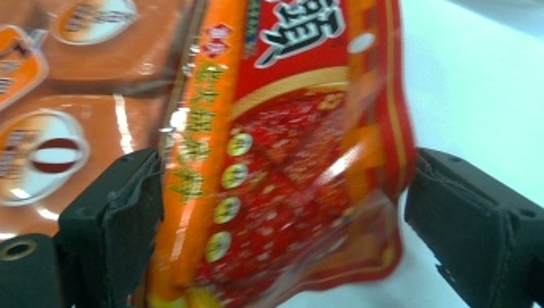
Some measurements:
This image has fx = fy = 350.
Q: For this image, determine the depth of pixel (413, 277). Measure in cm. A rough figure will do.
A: 11 centimeters.
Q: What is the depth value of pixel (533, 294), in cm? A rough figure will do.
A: 7 centimeters.
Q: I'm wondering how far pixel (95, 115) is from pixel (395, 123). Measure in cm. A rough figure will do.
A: 10 centimeters.
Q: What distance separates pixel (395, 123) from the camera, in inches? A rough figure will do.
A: 4 inches.
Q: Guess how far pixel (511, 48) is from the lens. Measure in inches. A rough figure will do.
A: 6 inches.
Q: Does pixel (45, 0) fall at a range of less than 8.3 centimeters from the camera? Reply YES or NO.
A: NO.
